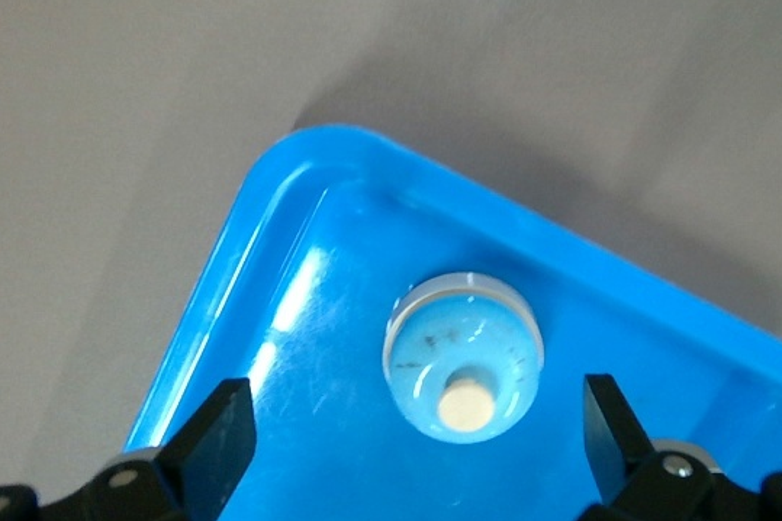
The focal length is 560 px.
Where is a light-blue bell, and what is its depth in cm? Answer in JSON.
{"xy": [463, 353], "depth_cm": 20.0}
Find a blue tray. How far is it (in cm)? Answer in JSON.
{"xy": [219, 283], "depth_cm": 19.3}
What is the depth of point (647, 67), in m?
0.21
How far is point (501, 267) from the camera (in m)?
0.23
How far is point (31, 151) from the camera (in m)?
0.22
